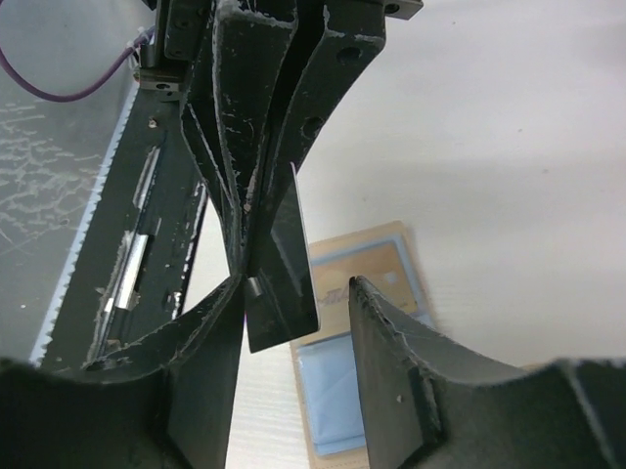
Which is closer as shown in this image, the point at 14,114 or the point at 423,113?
the point at 423,113

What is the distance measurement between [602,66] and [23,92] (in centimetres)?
63.2

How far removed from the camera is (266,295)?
0.562ft

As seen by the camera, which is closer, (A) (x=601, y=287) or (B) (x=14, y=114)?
(A) (x=601, y=287)

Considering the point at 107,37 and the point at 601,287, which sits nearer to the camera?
the point at 601,287

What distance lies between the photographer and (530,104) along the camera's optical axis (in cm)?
35.8

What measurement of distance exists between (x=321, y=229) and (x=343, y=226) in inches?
0.73

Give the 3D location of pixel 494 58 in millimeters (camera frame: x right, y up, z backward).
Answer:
(166, 161, -390)

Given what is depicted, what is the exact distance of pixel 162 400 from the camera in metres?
0.061

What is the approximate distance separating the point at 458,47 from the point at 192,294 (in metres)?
0.334

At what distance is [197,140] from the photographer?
189 mm

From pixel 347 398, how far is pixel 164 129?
0.320 metres

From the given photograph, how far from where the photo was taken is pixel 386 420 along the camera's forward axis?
0.086 m

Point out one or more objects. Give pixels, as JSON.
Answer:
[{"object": "black credit card", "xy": [284, 274]}]

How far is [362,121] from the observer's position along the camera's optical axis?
1.273ft

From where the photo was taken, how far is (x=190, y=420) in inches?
2.98

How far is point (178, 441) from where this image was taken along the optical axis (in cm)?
6.9

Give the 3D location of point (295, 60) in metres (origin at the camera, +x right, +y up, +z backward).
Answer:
(-0.005, 0.055, -0.132)
